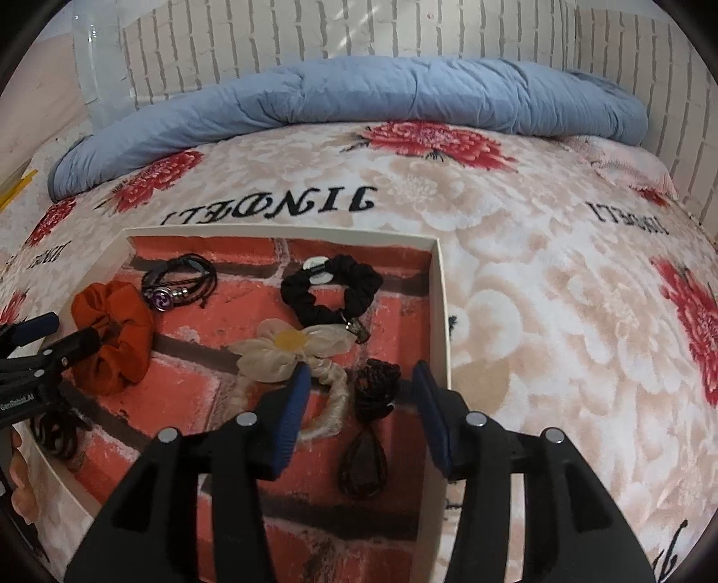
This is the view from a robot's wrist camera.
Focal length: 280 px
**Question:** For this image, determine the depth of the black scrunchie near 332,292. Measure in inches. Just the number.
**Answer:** 7.8

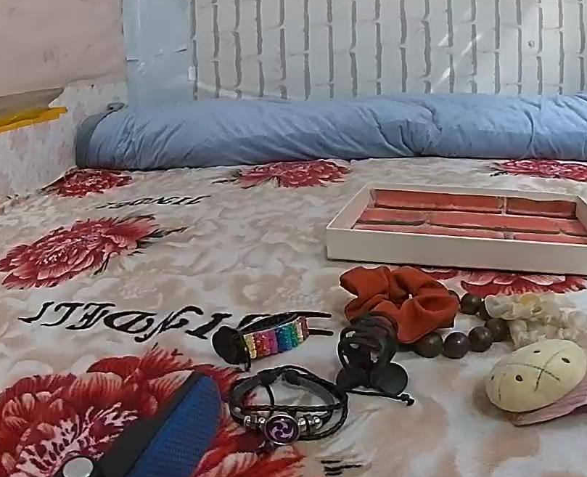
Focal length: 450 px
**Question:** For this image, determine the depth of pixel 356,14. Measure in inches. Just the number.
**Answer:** 54.2

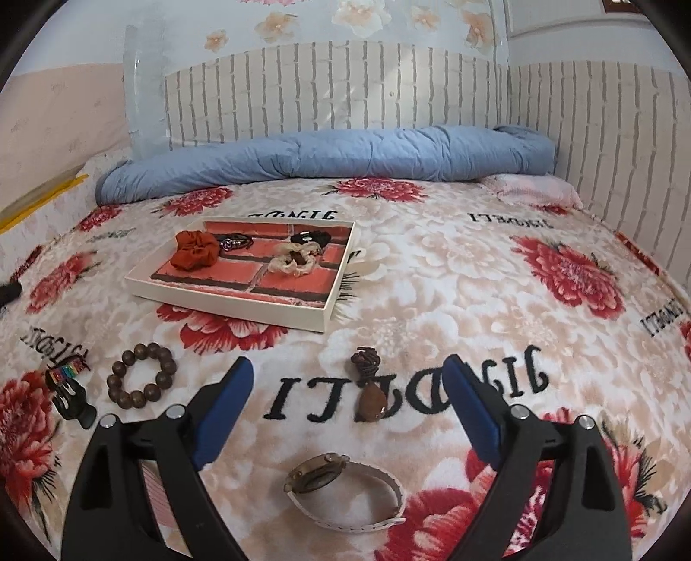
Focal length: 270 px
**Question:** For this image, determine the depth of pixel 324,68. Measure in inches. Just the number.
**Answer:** 37.5

